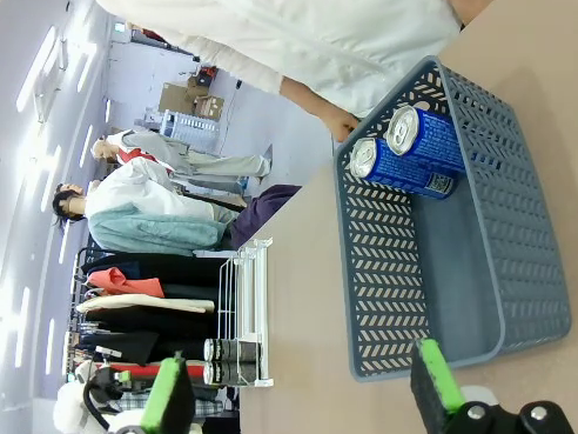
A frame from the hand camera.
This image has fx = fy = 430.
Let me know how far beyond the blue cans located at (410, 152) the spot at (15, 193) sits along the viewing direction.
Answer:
3.211m.
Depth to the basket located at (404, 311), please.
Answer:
0.508m.
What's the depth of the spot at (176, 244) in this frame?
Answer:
2.379m.
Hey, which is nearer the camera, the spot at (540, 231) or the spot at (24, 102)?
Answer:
The spot at (540, 231).
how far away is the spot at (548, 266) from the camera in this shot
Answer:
0.344m.
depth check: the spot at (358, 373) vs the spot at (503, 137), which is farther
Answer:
The spot at (358, 373).
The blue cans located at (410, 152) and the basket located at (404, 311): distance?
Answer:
0.198m.
